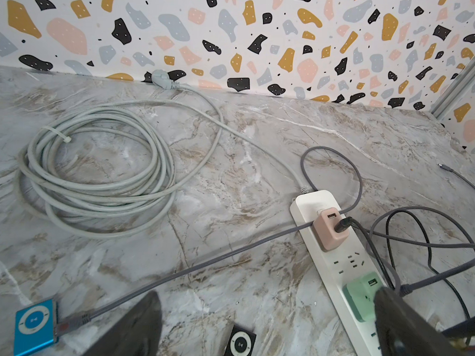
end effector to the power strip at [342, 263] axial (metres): 0.172
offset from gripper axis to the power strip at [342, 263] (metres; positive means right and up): (+0.104, -0.168)
